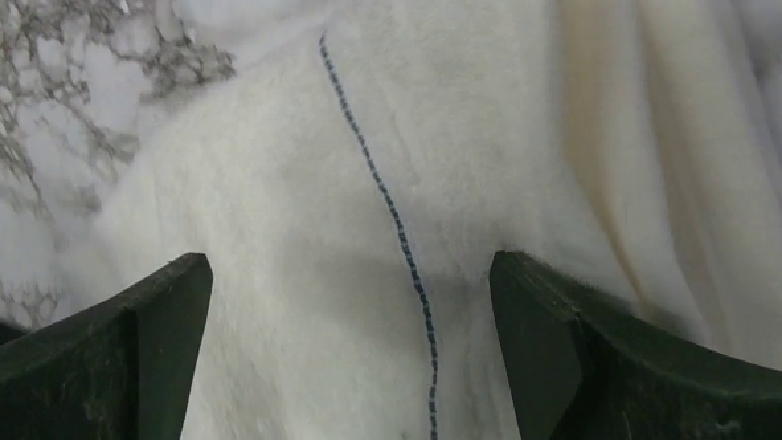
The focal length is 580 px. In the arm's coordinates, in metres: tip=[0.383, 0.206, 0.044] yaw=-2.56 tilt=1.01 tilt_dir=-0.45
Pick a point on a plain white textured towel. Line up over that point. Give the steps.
Plain white textured towel: at (512, 108)
Going straight down, the gripper lands at: (400, 251)
Error right in the image: about 0.034 m
Error up in the image: about 0.039 m
Image right, in the arm's axes = (cos(yaw), sin(yaw)) = (cos(-2.56), sin(-2.56)) = (-0.836, -0.549)
Image up, in the arm's axes = (-sin(yaw), cos(yaw)) = (0.549, -0.836)
Move = error right * image right + error up * image up = 0.034 * (-0.836, -0.549) + 0.039 * (0.549, -0.836) = (-0.007, -0.051) m
Goal = tip + move = (0.383, 0.206) + (-0.007, -0.051) = (0.376, 0.155) m
Length of the move = sqrt((-0.007)^2 + (-0.051)^2) = 0.051 m
Lined up already (within 0.02 m)? 0.051 >= 0.02, so no
